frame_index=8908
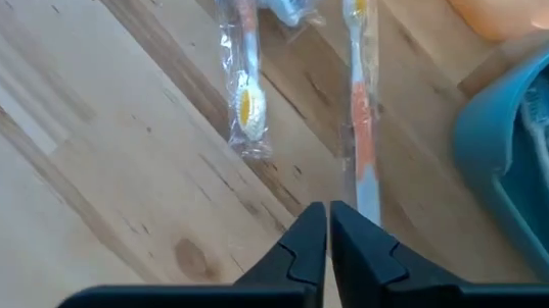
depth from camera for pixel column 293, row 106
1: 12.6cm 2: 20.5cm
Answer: 2
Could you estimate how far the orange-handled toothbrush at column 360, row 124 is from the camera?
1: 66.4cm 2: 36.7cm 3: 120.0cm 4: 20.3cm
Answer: 4
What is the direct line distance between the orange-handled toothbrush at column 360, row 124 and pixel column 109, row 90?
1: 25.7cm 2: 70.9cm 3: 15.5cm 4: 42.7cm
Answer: 3
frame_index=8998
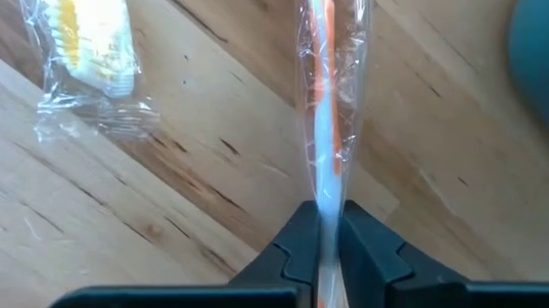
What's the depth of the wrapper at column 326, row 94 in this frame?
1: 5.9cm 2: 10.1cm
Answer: 2
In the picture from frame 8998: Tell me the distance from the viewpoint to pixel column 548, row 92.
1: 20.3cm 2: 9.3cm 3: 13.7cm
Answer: 2
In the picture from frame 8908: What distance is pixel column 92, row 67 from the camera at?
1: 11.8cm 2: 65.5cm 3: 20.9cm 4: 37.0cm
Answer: 3
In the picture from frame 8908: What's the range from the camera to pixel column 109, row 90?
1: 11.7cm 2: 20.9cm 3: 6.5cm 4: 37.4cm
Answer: 2
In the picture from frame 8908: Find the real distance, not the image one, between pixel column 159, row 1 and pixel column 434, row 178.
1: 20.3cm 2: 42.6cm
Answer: 1
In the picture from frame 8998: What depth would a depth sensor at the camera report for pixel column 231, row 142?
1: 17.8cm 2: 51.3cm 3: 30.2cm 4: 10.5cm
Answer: 4
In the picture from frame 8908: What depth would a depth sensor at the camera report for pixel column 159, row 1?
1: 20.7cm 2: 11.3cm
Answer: 1
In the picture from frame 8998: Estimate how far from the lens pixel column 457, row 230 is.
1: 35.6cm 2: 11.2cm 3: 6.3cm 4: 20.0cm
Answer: 2
